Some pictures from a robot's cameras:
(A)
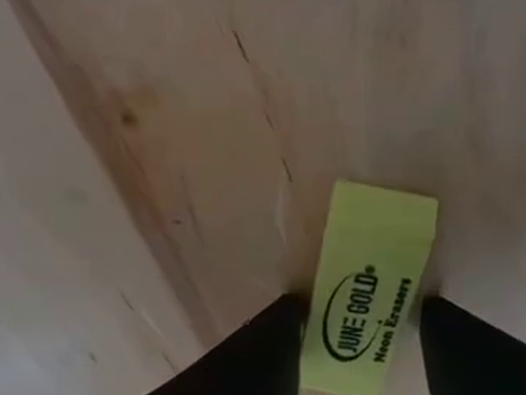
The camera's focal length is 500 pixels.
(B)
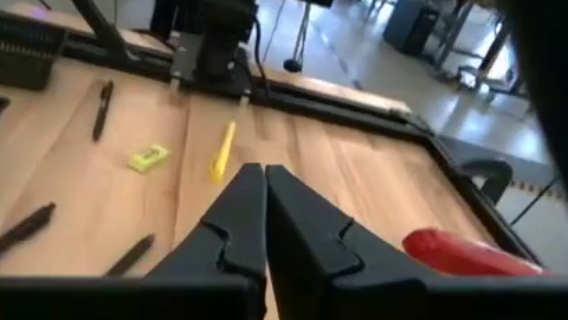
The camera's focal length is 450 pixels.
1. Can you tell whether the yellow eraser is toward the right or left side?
left
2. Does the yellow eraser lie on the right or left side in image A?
right
